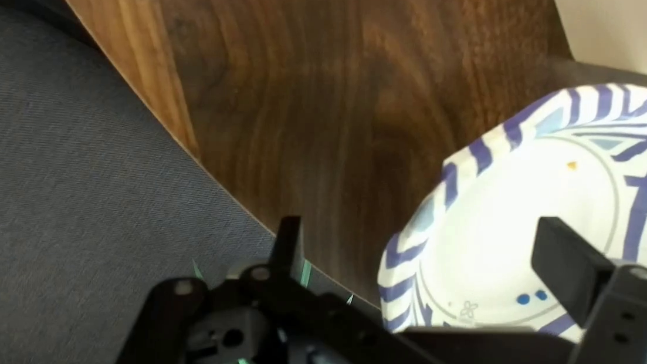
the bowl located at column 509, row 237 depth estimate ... 7.9 in.
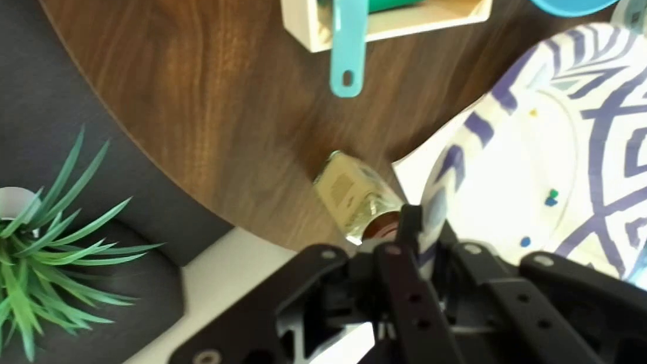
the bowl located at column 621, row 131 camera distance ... 7.2 in.
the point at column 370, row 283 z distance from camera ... 4.7 in.
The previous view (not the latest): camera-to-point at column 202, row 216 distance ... 33.9 in.
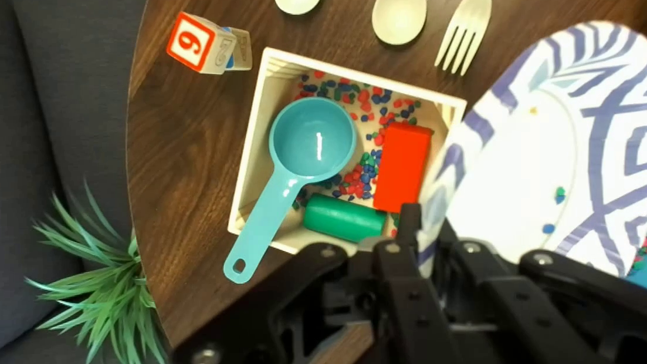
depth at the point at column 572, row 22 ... 11.1 in.
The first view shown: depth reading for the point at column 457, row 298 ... 8.1 in.
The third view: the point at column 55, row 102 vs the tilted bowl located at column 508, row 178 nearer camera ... The tilted bowl located at column 508, row 178.
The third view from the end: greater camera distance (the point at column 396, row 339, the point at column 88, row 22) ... The point at column 88, row 22.
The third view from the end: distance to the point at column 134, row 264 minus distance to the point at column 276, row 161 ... 27.9 in.
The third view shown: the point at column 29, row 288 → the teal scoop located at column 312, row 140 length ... 44.6 in.
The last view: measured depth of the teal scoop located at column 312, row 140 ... 12.4 in.
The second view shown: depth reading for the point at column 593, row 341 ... 4.2 in.
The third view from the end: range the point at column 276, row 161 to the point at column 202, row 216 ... 28.9 in.
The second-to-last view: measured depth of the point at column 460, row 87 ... 15.9 in.
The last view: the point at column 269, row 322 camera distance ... 3.7 in.
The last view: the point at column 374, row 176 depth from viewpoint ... 13.2 in.
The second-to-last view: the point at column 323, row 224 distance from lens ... 17.1 in.
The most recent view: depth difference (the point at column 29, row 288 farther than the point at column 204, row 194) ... 28.8 in.
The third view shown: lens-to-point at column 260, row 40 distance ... 13.6 in.
